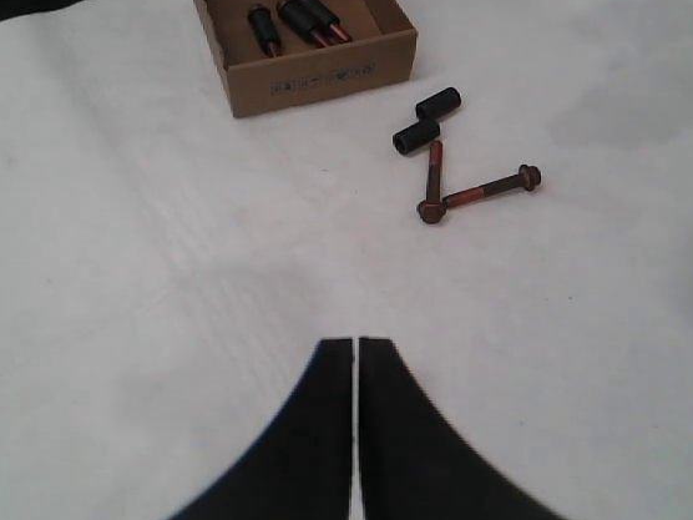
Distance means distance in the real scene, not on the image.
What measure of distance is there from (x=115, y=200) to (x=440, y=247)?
0.748ft

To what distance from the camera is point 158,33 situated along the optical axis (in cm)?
50.7

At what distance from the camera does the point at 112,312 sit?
1.283ft

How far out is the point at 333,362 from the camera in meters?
0.104

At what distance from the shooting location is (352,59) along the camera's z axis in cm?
44.9

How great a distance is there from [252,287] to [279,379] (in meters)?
0.064

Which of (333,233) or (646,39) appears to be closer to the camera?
(333,233)

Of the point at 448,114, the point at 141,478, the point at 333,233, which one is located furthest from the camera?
the point at 448,114

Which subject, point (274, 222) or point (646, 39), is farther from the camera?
point (646, 39)

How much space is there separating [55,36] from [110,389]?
0.307 m

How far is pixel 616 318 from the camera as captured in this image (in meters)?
0.402

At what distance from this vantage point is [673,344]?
39.5cm

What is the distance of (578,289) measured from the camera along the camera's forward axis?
411 mm

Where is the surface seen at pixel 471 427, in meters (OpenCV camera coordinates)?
(0.073, 0.097, 0.366)

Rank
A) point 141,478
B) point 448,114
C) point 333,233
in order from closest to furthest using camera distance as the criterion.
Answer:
1. point 141,478
2. point 333,233
3. point 448,114

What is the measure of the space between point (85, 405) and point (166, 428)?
0.162 ft

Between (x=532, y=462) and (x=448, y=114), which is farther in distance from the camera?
(x=448, y=114)

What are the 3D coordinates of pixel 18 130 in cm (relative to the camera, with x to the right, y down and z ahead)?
(-24.2, -9.6, 45.5)

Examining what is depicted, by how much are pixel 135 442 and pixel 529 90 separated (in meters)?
0.384

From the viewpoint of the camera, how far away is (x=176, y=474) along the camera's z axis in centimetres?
34.9

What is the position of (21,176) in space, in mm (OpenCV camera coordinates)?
(-228, -59, 435)

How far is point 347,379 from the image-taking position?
9.9cm

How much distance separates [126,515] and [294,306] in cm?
14.6
